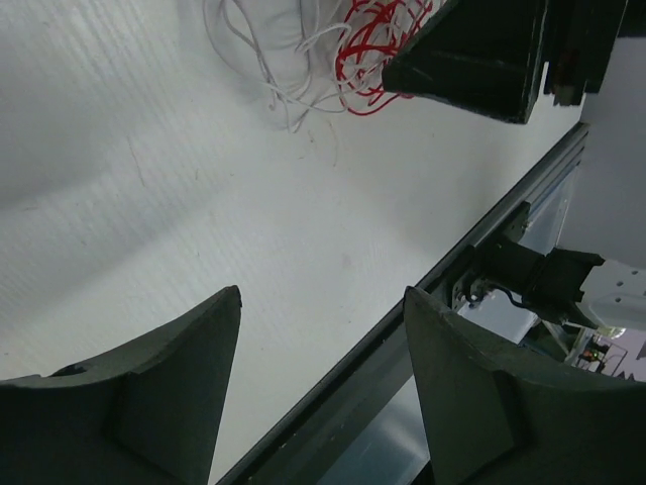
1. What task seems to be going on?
Possibly handling tangled cords
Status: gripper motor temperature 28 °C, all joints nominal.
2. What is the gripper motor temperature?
28 °C
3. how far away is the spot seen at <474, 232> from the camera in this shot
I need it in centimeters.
49.6 cm.
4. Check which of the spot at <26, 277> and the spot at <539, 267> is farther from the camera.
The spot at <539, 267>.
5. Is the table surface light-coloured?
Yes, the surface is whitish.
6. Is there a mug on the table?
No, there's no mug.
